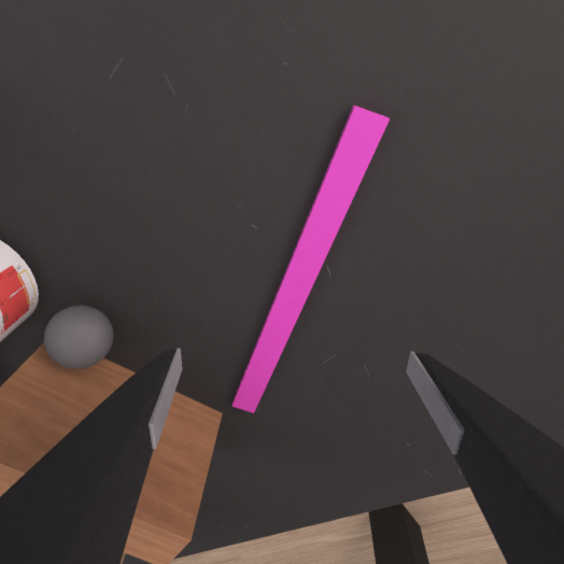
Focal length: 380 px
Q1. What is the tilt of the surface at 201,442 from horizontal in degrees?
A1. 90°.

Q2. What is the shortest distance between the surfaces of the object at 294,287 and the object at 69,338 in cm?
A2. 9.6 cm.

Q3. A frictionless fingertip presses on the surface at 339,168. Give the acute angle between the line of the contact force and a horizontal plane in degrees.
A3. 90°.

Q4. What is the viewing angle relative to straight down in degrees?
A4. 29°.

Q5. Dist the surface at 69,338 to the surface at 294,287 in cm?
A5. 14.4 cm.

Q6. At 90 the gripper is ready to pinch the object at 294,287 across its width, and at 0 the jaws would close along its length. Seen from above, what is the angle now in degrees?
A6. 73°.

